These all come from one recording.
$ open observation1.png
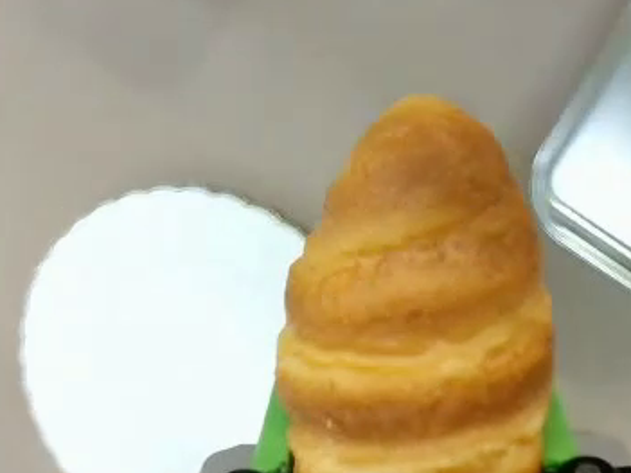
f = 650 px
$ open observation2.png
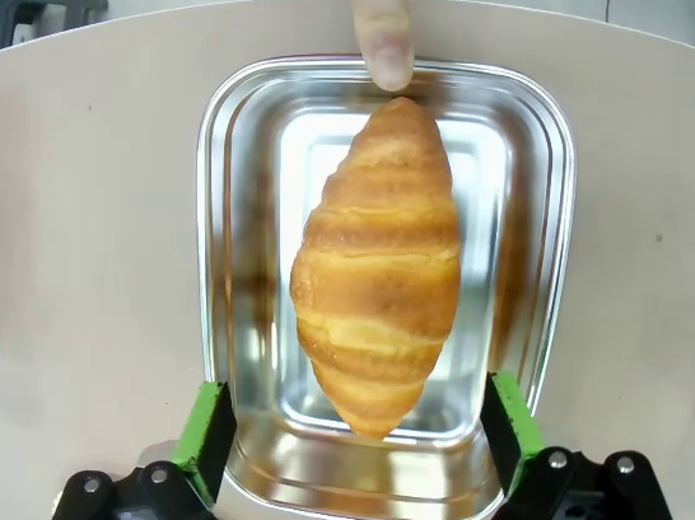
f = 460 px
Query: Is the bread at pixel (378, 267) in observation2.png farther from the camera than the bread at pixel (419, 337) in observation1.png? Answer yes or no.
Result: Yes
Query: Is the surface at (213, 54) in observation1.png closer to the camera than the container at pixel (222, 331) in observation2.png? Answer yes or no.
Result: No
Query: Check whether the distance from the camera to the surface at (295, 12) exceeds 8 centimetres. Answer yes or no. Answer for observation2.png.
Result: Yes
